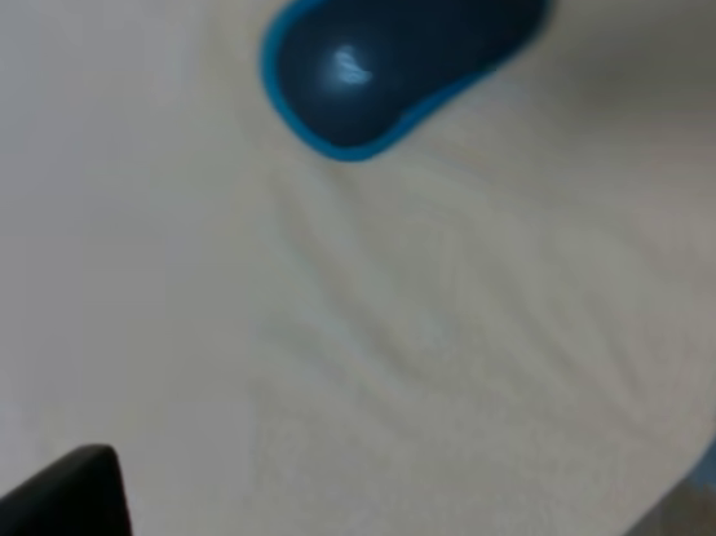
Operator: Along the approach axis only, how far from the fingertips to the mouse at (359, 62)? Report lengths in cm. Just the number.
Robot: 14.7
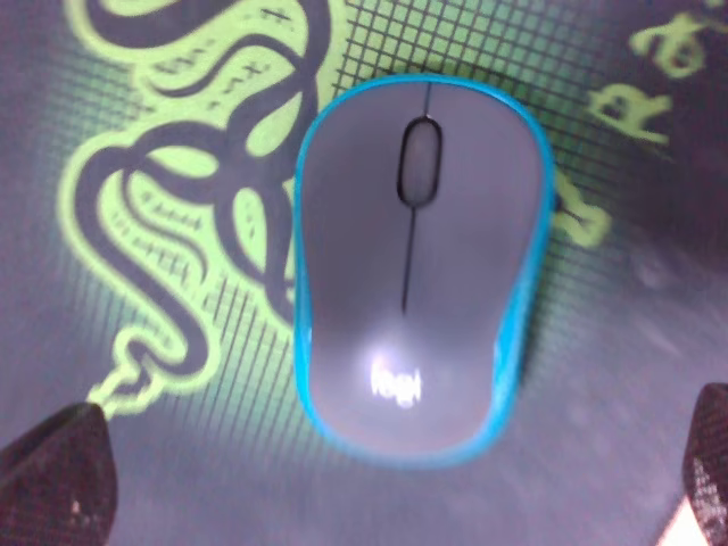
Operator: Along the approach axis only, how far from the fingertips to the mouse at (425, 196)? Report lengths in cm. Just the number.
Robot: 4.1
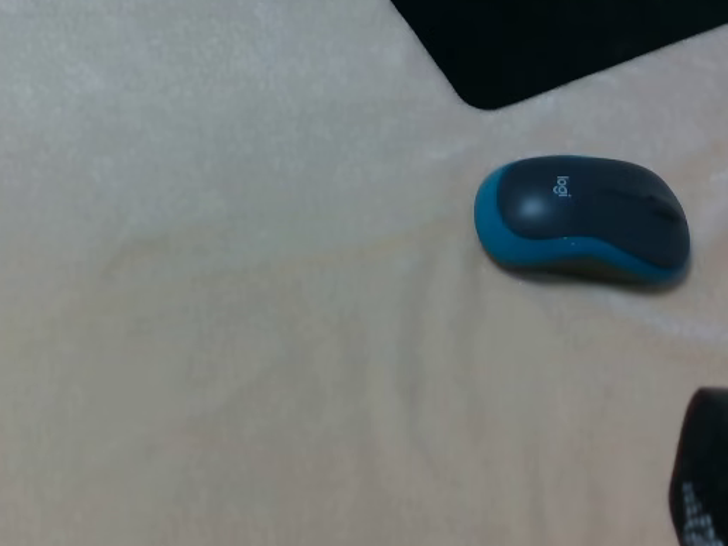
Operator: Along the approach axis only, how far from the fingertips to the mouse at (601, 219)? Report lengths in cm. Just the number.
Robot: 24.6
